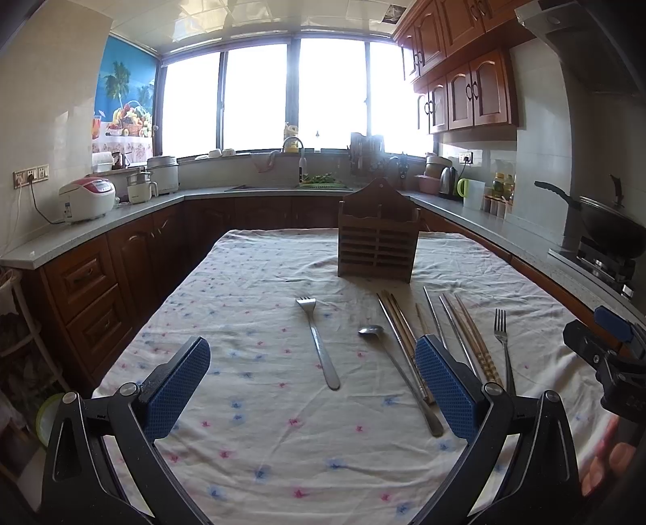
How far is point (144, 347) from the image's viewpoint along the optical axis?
25.9 cm

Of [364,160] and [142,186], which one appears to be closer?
[142,186]

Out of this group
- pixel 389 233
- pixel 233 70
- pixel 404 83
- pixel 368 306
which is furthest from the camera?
pixel 233 70

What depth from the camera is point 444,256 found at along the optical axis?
23.13 inches

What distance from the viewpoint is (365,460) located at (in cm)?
15.1

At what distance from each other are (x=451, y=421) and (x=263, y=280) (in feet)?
1.329

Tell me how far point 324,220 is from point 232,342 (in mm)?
1268

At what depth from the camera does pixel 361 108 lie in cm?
185.5

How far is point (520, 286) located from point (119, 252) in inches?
55.31

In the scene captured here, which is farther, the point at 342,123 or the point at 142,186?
the point at 342,123

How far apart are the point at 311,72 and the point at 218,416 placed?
242.2cm

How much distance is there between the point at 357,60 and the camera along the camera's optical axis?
167.5 cm

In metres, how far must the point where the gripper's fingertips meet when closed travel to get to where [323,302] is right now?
0.254

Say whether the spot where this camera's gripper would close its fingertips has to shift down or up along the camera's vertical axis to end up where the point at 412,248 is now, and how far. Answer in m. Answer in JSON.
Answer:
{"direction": "up", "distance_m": 0.065}

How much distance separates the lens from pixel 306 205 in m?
1.454

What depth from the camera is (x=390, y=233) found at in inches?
16.79

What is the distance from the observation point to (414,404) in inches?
7.95

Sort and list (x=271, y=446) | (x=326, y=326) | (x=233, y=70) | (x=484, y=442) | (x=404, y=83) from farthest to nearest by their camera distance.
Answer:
(x=233, y=70), (x=404, y=83), (x=326, y=326), (x=271, y=446), (x=484, y=442)

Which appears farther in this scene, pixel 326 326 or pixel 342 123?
pixel 342 123

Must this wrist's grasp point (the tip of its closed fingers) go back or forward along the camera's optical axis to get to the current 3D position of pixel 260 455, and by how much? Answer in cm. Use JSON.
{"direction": "forward", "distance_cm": 2.5}

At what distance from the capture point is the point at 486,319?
322mm

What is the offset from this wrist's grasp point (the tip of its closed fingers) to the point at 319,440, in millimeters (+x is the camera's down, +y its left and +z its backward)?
(113, -8, -42)

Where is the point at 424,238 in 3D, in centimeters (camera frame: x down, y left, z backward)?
(-8.5, -35.6, -72.2)

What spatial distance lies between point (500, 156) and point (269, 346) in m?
1.657

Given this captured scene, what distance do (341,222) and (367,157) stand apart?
57.72 inches

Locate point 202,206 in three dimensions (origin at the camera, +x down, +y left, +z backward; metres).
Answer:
(-0.375, 0.689, -1.454)

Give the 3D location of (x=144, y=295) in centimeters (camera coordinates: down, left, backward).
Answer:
(15.7, 84.9, -106.6)
